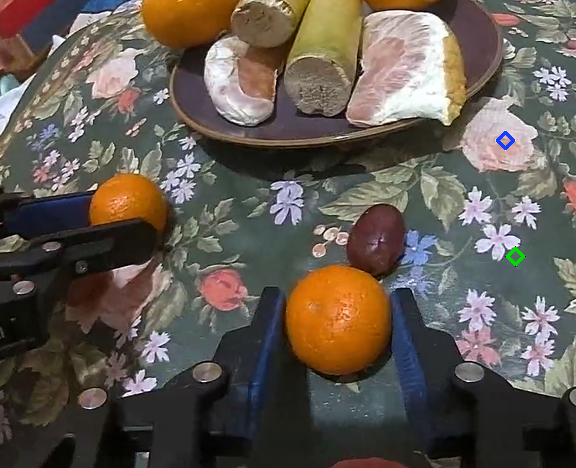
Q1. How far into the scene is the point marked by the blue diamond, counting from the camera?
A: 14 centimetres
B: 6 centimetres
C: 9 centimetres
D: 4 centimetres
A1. A

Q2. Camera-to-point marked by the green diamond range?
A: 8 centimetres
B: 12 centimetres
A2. B

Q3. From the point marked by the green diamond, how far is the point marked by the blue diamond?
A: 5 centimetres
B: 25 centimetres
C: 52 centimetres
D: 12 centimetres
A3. A

